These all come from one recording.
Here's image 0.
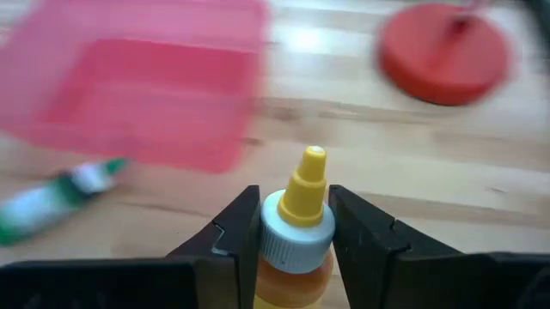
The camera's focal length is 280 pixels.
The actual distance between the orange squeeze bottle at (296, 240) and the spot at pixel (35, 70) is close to 378 mm.
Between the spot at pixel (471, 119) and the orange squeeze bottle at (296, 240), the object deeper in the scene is the spot at pixel (471, 119).
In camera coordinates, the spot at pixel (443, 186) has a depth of 261 mm.
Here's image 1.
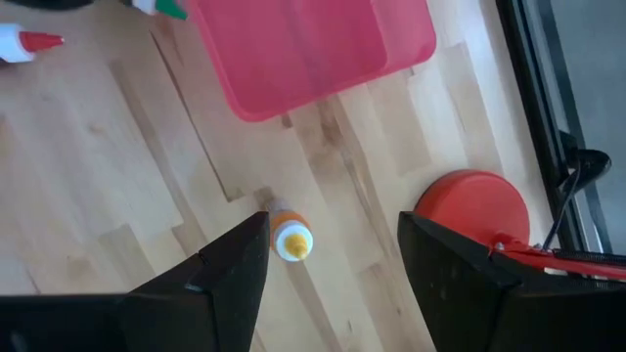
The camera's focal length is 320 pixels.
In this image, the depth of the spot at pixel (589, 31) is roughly 1476 mm.
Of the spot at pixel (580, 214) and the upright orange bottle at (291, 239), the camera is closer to the upright orange bottle at (291, 239).
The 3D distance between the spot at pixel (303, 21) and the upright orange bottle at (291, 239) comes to 214 mm.
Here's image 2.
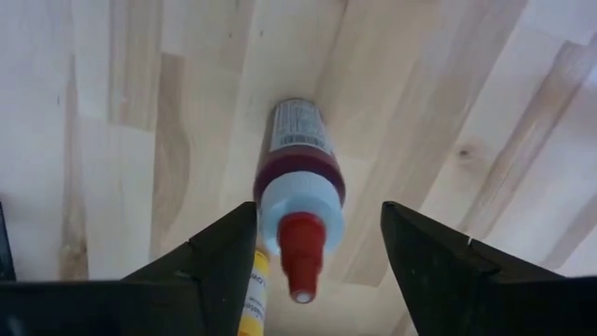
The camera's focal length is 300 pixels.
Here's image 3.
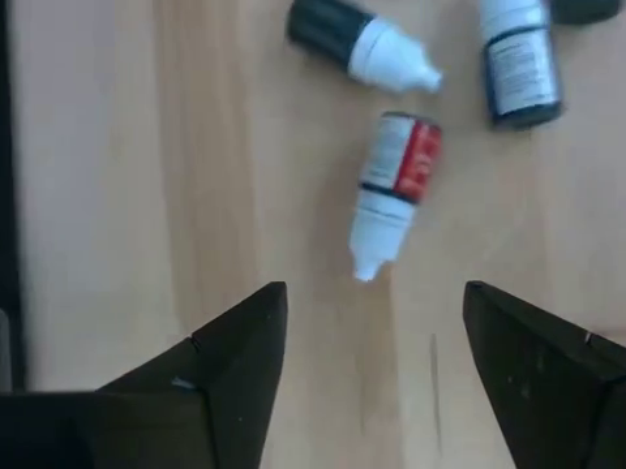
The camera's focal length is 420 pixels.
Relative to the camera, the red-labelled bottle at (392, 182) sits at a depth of 115 mm.
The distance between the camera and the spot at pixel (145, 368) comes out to 65 mm.
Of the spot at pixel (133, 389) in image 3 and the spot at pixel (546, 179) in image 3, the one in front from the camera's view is the spot at pixel (133, 389) in image 3.
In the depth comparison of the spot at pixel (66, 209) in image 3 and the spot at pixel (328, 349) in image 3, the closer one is the spot at pixel (328, 349) in image 3.
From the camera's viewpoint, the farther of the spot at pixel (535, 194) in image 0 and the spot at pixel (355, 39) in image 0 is the spot at pixel (355, 39) in image 0.
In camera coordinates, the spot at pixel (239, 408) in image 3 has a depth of 70 mm.
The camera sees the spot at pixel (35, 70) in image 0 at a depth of 313 mm.
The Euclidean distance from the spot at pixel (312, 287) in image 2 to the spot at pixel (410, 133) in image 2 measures 134 mm.
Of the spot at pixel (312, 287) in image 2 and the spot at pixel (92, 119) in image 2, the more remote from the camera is the spot at pixel (92, 119) in image 2.
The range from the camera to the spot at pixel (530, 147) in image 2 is 185 mm.
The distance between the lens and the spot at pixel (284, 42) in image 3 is 143 mm.
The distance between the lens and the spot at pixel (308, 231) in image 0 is 91 mm.
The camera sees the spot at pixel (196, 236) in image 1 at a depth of 301 mm.
